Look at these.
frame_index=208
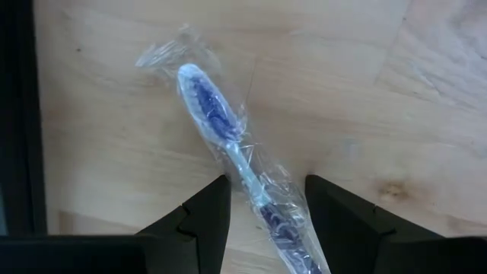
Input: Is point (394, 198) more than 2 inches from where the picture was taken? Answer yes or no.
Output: yes
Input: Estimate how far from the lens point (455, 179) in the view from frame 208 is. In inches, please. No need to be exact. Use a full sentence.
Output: From where the picture was taken, point (455, 179) in the view from frame 208 is about 4 inches away.
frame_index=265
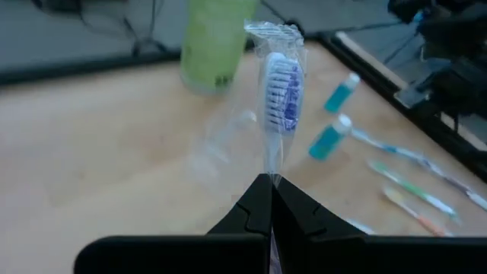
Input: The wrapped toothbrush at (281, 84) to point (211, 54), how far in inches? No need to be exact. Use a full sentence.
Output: Between the wrapped toothbrush at (281, 84) and point (211, 54), the distance is 13 inches.
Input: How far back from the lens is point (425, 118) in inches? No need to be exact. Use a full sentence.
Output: Point (425, 118) is at a depth of 24 inches.
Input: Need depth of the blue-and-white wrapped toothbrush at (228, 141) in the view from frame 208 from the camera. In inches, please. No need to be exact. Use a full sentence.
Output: The distance between the lens and the blue-and-white wrapped toothbrush at (228, 141) in the view from frame 208 is 4 inches.
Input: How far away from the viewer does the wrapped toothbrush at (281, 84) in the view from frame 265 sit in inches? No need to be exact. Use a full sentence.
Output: The scene depth at the wrapped toothbrush at (281, 84) in the view from frame 265 is 4 inches.
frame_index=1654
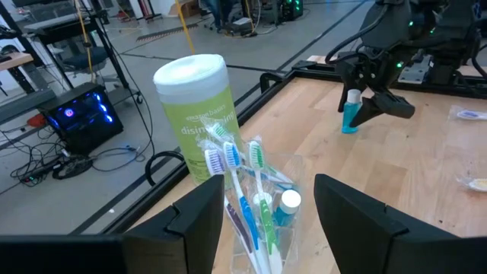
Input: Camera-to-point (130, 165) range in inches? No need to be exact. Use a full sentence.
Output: Measured from the camera, point (130, 165) is 79 inches away.
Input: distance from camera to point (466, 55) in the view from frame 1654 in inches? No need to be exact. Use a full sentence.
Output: The camera is separated from point (466, 55) in the view from frame 1654 by 21 inches.
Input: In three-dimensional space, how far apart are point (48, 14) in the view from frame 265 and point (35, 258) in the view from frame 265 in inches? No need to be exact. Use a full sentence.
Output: The segment joining point (48, 14) in the view from frame 265 and point (35, 258) in the view from frame 265 has a length of 91 inches.
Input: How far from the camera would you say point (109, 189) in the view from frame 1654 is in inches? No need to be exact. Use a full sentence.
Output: Seen from the camera, point (109, 189) in the view from frame 1654 lies at a depth of 71 inches.
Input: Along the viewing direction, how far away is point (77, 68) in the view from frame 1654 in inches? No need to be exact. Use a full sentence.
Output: The estimated depth of point (77, 68) in the view from frame 1654 from the camera is 107 inches.
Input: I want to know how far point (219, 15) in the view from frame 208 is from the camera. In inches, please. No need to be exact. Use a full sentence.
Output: Relative to the camera, point (219, 15) in the view from frame 208 sits at a depth of 3 inches.
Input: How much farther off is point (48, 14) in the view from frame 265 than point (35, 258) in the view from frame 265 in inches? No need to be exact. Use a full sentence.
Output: Compared with point (35, 258) in the view from frame 265, point (48, 14) in the view from frame 265 is farther from the lens by 63 inches.
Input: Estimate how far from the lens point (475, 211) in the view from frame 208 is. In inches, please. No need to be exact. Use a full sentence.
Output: The scene depth at point (475, 211) in the view from frame 208 is 4 inches.
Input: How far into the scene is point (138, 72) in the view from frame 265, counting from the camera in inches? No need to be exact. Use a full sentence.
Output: Relative to the camera, point (138, 72) in the view from frame 265 sits at a depth of 18 inches.
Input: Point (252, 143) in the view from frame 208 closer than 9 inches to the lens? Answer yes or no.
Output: yes
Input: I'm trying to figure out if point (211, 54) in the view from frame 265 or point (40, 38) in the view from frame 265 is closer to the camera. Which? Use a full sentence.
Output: Between point (211, 54) in the view from frame 265 and point (40, 38) in the view from frame 265, the one more in the foreground is point (211, 54) in the view from frame 265.
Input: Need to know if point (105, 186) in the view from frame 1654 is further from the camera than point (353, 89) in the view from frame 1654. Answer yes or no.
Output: yes
